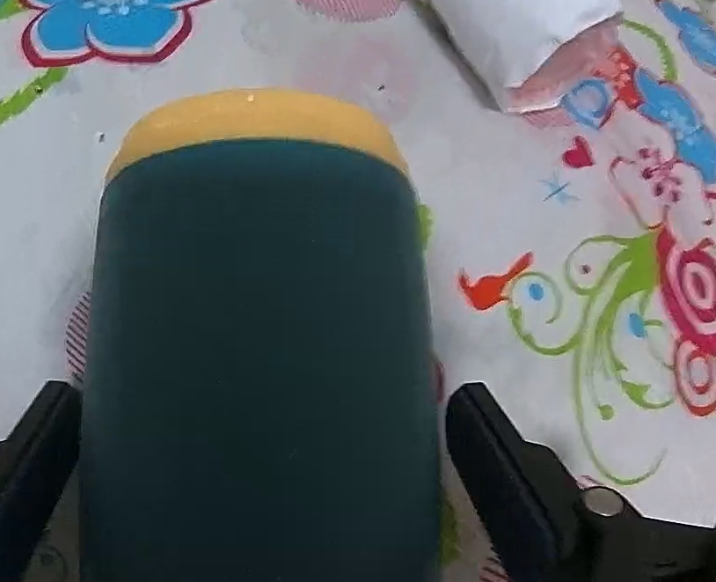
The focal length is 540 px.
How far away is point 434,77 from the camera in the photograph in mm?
193

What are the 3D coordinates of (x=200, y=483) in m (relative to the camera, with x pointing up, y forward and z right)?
(-0.027, 0.070, -0.021)

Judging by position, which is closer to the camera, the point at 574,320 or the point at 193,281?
the point at 193,281

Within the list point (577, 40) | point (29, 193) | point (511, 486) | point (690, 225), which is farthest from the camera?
point (690, 225)

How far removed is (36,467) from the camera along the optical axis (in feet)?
0.268

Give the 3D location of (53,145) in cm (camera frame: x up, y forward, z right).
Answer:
(4.3, 14.1, -9.1)

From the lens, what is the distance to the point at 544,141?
194mm

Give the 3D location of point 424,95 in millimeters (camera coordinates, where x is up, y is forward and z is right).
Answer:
(70, 187, 26)

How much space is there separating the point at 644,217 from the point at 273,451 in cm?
18.1

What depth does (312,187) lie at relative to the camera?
87mm

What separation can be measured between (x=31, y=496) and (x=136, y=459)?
2.8cm

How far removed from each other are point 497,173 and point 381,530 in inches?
5.30

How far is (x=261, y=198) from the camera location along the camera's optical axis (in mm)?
83

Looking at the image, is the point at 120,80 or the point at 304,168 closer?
the point at 304,168

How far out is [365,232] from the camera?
9.0 centimetres

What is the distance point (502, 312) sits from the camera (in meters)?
0.157

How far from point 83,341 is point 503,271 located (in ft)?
0.398

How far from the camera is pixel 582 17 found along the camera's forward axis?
0.146 meters

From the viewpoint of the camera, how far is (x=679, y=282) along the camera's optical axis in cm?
18.5

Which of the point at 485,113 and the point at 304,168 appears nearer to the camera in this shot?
the point at 304,168

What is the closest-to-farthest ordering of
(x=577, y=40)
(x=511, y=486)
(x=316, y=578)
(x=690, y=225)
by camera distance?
(x=316, y=578)
(x=511, y=486)
(x=577, y=40)
(x=690, y=225)

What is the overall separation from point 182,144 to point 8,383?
3.06 inches
